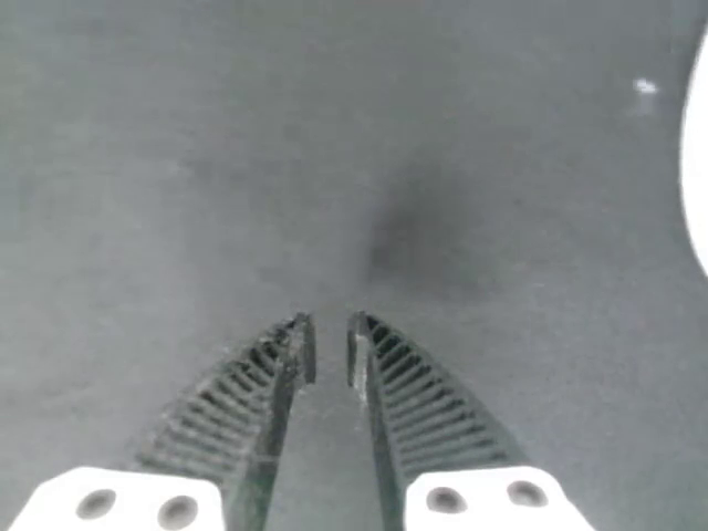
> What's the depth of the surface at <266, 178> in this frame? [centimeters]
13.2 centimeters
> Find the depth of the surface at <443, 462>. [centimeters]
8.1 centimeters
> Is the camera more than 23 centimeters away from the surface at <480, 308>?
no
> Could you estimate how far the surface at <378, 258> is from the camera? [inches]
5.4 inches
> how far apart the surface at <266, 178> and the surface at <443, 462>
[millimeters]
83 millimeters
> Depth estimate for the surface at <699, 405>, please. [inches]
5.7 inches
